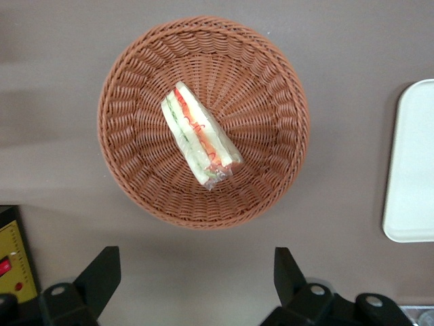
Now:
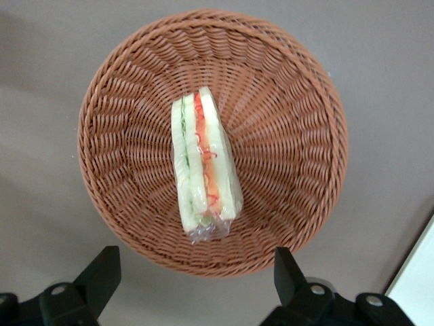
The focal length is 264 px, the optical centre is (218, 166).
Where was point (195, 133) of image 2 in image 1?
[184, 117]
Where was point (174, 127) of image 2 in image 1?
[168, 120]
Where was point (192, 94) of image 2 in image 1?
[172, 92]
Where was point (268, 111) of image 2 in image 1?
[233, 80]
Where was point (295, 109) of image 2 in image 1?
[252, 70]
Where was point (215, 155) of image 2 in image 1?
[203, 125]
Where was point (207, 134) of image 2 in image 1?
[192, 114]
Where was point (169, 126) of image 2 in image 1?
[165, 122]
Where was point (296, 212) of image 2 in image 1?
[285, 148]
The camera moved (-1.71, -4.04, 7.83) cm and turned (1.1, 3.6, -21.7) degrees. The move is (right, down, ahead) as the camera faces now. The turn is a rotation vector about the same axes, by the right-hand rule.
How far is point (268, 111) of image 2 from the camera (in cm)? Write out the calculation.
Same point in image 1: (233, 80)
Lens distortion: small
Without the rotation = (233, 80) rotated by (-1.1, -3.6, 21.7) degrees = (246, 94)
Parallax in x = 246 − 268 = -22 px
Pixels from centre = 246 − 218 = 28 px
Depth = (focal length × move right − pixels from centre × move ahead) ÷ parallax = (264 × (-1.71) − 28 × 7.83) ÷ (-22) = (-451.44 − 219.24) ÷ (-22) = -670.68 ÷ (-22) = 30.5 cm
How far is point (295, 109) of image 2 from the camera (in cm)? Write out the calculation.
Same point in image 1: (252, 70)
Lens distortion: small
Without the rotation = (252, 70) rotated by (-1.1, -3.6, 21.7) degrees = (267, 92)
Parallax in x = 267 − 295 = -28 px
Pixels from centre = 267 − 218 = 49 px
Depth = (focal length × move right − pixels from centre × move ahead) ÷ parallax = (264 × (-1.71) − 49 × 7.83) ÷ (-28) = (-451.44 − 383.67) ÷ (-28) = -835.11 ÷ (-28) = 29.8 cm
